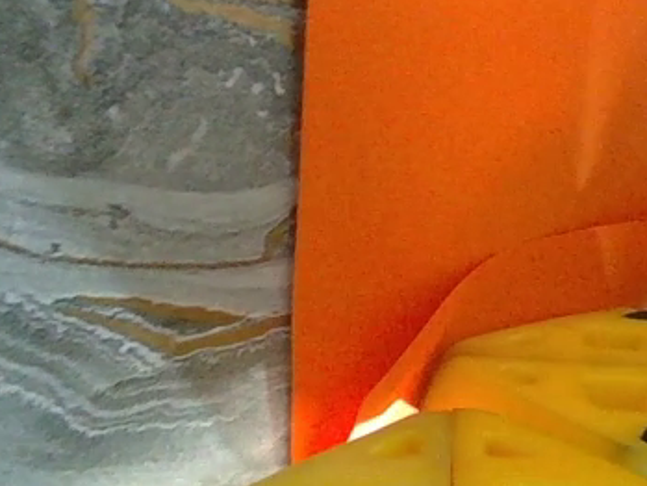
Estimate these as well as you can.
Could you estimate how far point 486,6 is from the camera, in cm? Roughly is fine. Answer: Approx. 9cm.
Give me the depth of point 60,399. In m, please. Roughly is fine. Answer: Approx. 0.09m.
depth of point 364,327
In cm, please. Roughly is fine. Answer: Approx. 10cm.
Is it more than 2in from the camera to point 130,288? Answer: Yes.
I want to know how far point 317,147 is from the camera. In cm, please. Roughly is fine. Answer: Approx. 9cm.
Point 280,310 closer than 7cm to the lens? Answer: No.
